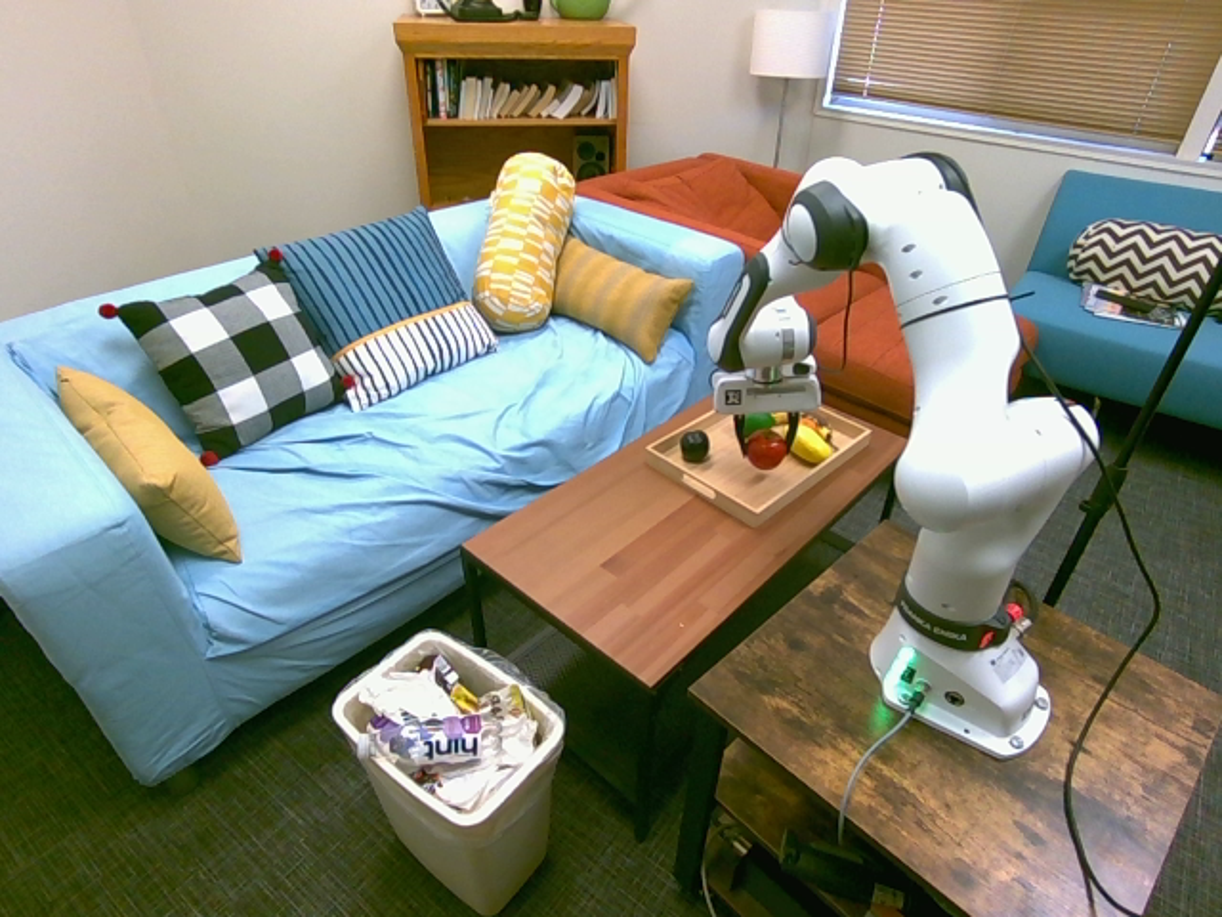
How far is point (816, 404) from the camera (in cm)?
141.7
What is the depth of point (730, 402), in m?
1.430
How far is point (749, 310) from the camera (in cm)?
115.3
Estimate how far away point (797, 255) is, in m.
1.058
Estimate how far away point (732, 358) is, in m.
1.240
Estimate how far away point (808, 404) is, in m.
1.419
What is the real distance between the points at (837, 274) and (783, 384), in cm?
36.0
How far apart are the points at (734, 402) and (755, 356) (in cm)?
19.4
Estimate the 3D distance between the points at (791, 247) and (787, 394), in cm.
40.0
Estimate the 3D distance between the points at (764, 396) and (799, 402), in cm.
6.5
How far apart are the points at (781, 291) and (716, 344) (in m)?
0.178
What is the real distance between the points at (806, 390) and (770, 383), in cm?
7.2
